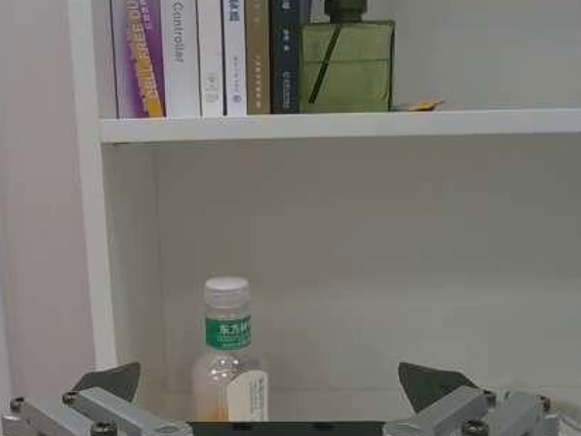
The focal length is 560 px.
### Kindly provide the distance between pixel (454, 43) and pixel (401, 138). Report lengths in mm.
I get 124mm.

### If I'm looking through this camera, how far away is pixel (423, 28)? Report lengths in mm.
Around 669mm.

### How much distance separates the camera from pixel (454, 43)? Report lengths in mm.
Looks like 674mm.

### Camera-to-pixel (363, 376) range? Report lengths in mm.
It's about 725mm away.

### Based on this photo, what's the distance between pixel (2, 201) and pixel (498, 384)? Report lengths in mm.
approx 678mm

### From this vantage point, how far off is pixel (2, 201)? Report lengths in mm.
Around 674mm.

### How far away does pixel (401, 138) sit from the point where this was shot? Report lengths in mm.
Pixel (401, 138) sits about 684mm away.

